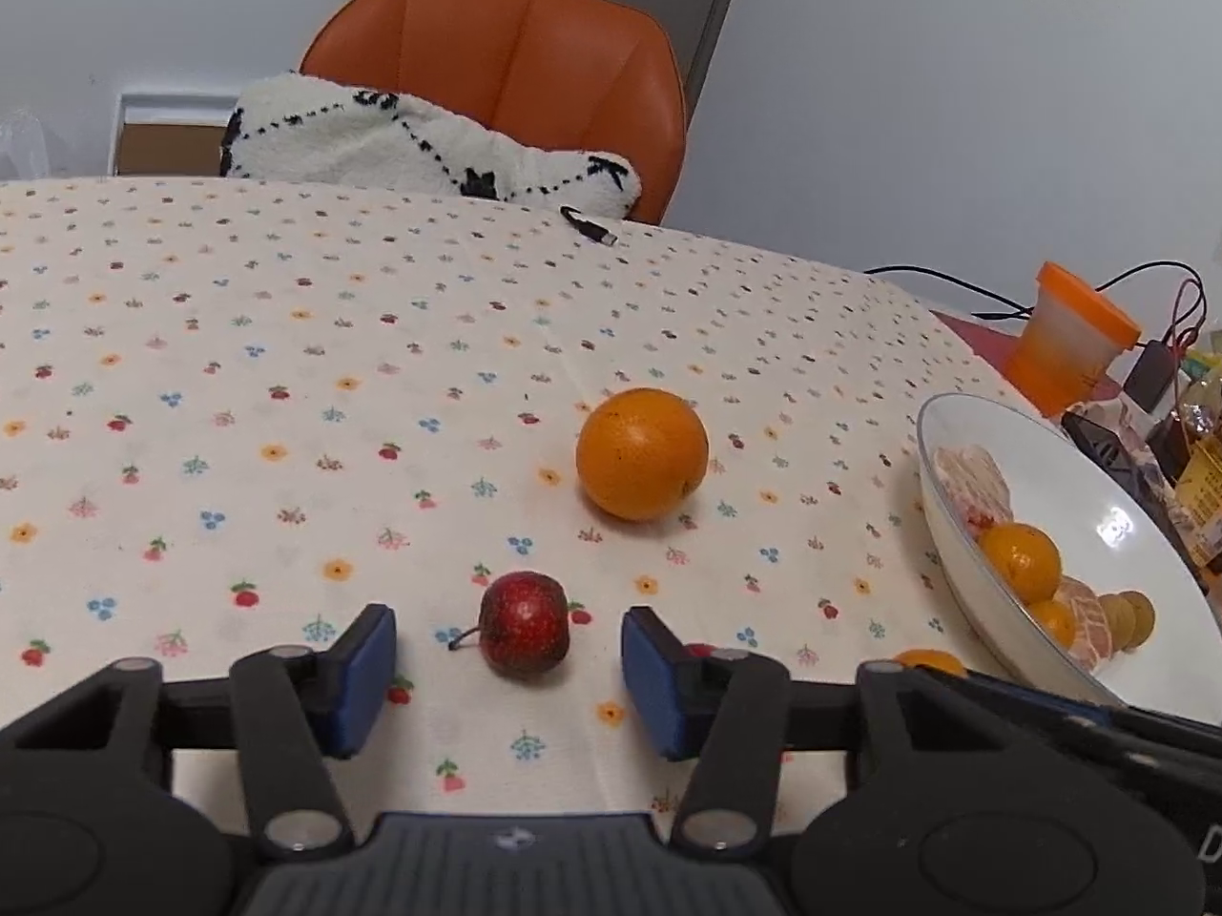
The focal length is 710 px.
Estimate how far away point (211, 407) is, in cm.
22.3
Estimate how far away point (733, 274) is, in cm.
45.7
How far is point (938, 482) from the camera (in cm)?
22.3
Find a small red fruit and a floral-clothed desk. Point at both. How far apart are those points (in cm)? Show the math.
Small red fruit: at (525, 626), depth ≈ 16.1 cm
Floral-clothed desk: at (138, 390), depth ≈ 21.9 cm
Offset in the image plane ≈ 14.5 cm
Depth offset = 21.9 − 16.1 = 5.8 cm
Straight-line distance = √(offset in the image plane² + depth offset²) = √(14.5² + 5.8²) = 15.6 cm
